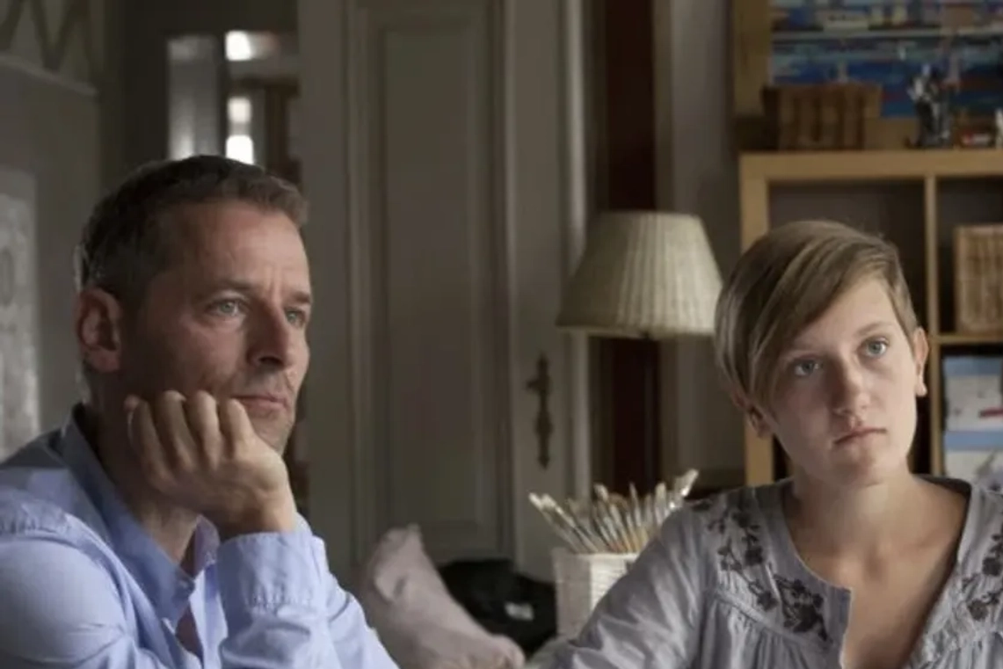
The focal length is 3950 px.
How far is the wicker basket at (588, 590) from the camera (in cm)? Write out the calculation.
Endpoints: (563, 546), (563, 639)
Real size ≈ 10.5 cm
Apparent size = 639 - 546 = 93 px
Depth = focal length × real size / apparent size = 3950 × 10.5 / 93 = 446.0 cm
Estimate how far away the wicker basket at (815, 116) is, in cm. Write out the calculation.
Endpoints: (765, 115), (880, 113)
Real size ≈ 20.5 cm
Apparent size = √((880 - 765)² + (115 - 113)²) = 115 px
Depth = focal length × real size / apparent size = 3950 × 20.5 / 115 = 704.1 cm
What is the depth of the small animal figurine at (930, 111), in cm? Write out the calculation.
Endpoints: (925, 65), (938, 147)
Real size ≈ 14.9 cm
Apparent size = √((938 - 925)² + (147 - 65)²) = 83 px
Depth = focal length × real size / apparent size = 3950 × 14.9 / 83 = 709.1 cm
